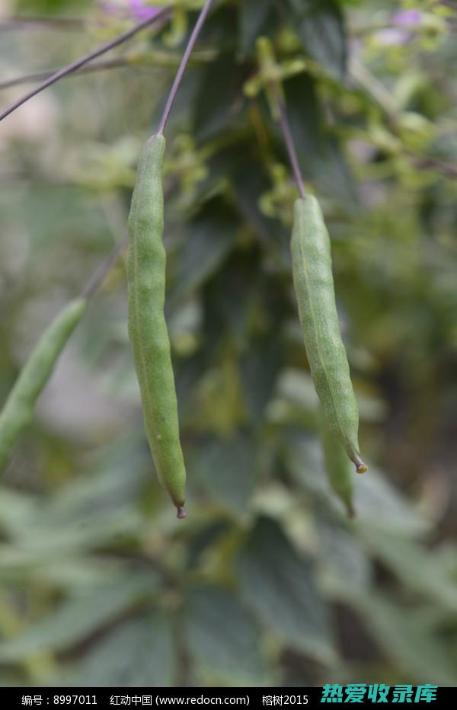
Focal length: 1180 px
<question>Check the photo: how much farther is the surface at [205, 414] than the thin stem at [290, 146]?</question>
<answer>~4.5 inches</answer>
<question>closer one? the green seed pod at [154, 322] / the green leaf at [285, 591]</question>
<answer>the green seed pod</answer>
<question>How far from the camera would you say the surface at [200, 526] is?</question>
<answer>~13.3 inches</answer>
<question>From where the camera sits, does the surface at [304, 91] lie nearer than the surface at [140, 212]?</question>
<answer>no</answer>
